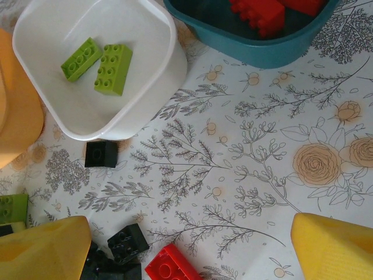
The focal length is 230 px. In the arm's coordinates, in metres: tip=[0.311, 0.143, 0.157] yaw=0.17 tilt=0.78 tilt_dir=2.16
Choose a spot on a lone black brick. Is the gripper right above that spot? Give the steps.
Lone black brick: pixel (100, 154)
Going straight down, the gripper lands at: (244, 209)
Gap right in the image ≈ -0.159 m
Gap up in the image ≈ 0.064 m
Image right, in the arm's axes = (cos(yaw), sin(yaw)) = (cos(0.17), sin(0.17)) = (0.986, 0.169)
Image up, in the arm's axes = (-sin(yaw), cos(yaw)) = (-0.169, 0.986)
Move = gap right * image right + gap up * image up = -0.159 * (0.986, 0.169) + 0.064 * (-0.169, 0.986) = (-0.168, 0.036) m
Goal = tip + move = (0.311, 0.143) + (-0.168, 0.036) = (0.143, 0.179) m
Length of the move = sqrt((-0.168)^2 + 0.036^2) = 0.172 m
Lined up (within 0.02 m)? 0.172 >= 0.02, so no
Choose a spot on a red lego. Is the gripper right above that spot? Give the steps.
Red lego: pixel (169, 268)
Going straight down, the gripper lands at: (244, 209)
Gap right in the image ≈ -0.073 m
Gap up in the image ≈ -0.054 m
Image right, in the arm's axes = (cos(yaw), sin(yaw)) = (cos(0.17), sin(0.17)) = (0.986, 0.169)
Image up, in the arm's axes = (-sin(yaw), cos(yaw)) = (-0.169, 0.986)
Move = gap right * image right + gap up * image up = -0.073 * (0.986, 0.169) + (-0.054) * (-0.169, 0.986) = (-0.063, -0.066) m
Goal = tip + move = (0.311, 0.143) + (-0.063, -0.066) = (0.248, 0.077) m
Length of the move = sqrt((-0.063)^2 + (-0.066)^2) = 0.091 m
Lined up (within 0.02 m)? 0.091 >= 0.02, so no
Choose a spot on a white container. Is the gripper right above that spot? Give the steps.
White container: pixel (160, 70)
Going straight down, the gripper lands at: (244, 209)
Gap right in the image ≈ -0.055 m
Gap up in the image ≈ 0.126 m
Image right, in the arm's axes = (cos(yaw), sin(yaw)) = (cos(0.17), sin(0.17)) = (0.986, 0.169)
Image up, in the arm's axes = (-sin(yaw), cos(yaw)) = (-0.169, 0.986)
Move = gap right * image right + gap up * image up = -0.055 * (0.986, 0.169) + 0.126 * (-0.169, 0.986) = (-0.076, 0.115) m
Goal = tip + move = (0.311, 0.143) + (-0.076, 0.115) = (0.235, 0.258) m
Length of the move = sqrt((-0.076)^2 + 0.115^2) = 0.138 m
Lined up (within 0.02 m)? 0.138 >= 0.02, so no
